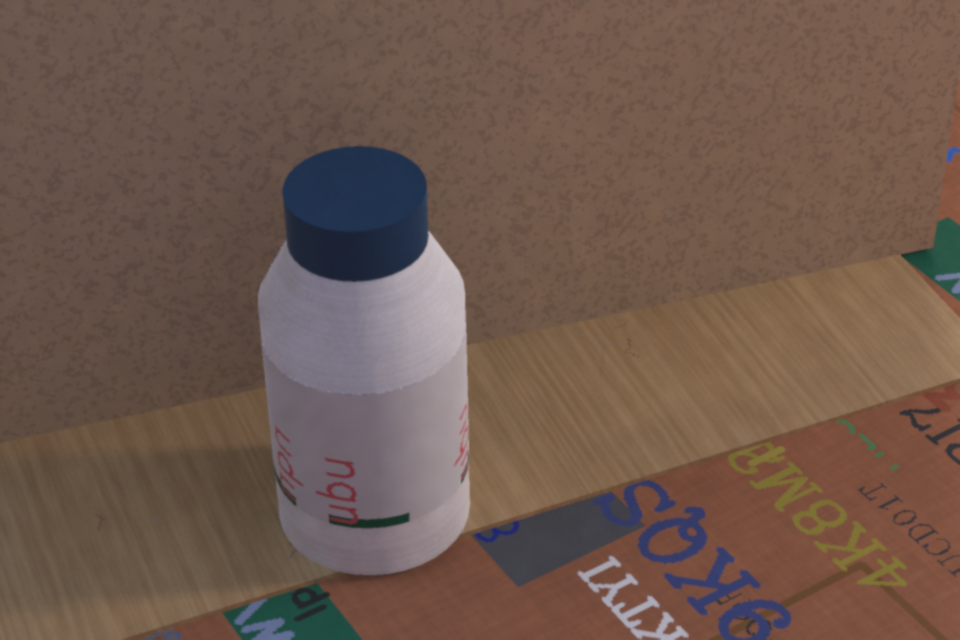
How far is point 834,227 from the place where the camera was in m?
0.567

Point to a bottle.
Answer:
[365,367]

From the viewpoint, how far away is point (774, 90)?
53.3 cm

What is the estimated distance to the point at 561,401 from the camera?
21.15 inches

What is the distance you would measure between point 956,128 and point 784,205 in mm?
96

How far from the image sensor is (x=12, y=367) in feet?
1.691

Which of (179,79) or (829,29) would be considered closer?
(179,79)

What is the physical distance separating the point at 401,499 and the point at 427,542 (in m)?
0.018

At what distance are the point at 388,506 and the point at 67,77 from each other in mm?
117

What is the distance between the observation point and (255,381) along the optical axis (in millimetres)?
541

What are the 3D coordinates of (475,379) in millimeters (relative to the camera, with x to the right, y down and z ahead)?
(-1, 15, 544)

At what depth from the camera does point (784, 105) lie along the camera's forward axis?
1.760 feet

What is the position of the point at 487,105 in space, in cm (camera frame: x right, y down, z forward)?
(0.2, -5.0, 51.0)

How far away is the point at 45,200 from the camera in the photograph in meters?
0.489

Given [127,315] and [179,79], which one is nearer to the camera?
[179,79]

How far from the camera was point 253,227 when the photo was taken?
511 mm

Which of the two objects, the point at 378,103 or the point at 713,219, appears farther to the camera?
the point at 713,219

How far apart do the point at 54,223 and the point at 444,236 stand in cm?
9.5
